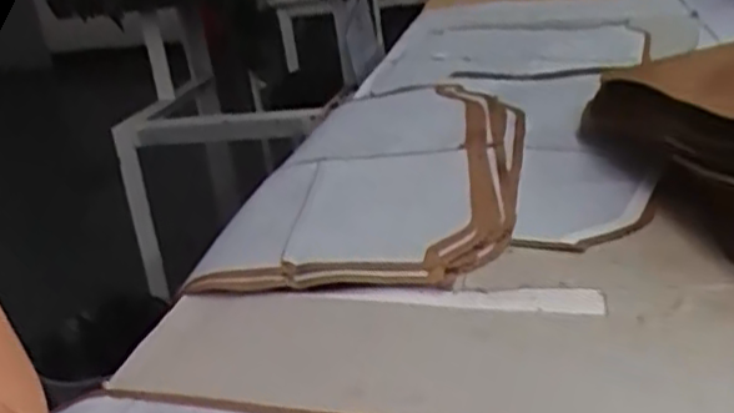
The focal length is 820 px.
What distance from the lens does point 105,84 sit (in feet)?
5.441

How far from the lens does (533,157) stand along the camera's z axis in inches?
31.72

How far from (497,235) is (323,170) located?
20.1cm

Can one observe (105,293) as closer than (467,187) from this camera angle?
No

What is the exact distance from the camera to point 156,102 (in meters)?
1.686

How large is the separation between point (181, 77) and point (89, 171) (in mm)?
289

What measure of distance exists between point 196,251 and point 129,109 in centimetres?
37.0

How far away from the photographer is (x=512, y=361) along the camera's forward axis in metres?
0.463

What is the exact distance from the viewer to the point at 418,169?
0.731 metres

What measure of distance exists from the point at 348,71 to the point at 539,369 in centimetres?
115.5

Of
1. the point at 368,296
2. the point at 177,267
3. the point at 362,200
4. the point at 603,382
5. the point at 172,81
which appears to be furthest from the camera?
the point at 172,81

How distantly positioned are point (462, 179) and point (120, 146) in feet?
3.637

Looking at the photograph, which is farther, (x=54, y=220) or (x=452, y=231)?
(x=54, y=220)

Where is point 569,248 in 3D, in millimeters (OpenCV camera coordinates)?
(143, 30, 575)

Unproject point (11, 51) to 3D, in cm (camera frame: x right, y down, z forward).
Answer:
(-77.6, -33.8, 178.6)

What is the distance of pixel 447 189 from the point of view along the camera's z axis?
2.180 feet

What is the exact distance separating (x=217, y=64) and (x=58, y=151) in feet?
1.559

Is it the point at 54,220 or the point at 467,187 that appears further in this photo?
the point at 54,220

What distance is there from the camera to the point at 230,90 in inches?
77.16

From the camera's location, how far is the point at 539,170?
81.0 cm

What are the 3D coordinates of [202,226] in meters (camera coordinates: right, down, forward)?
(-0.292, 0.035, 1.451)

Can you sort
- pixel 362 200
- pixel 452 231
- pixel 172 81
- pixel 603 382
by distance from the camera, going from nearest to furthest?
1. pixel 603 382
2. pixel 452 231
3. pixel 362 200
4. pixel 172 81

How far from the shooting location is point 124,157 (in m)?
1.624
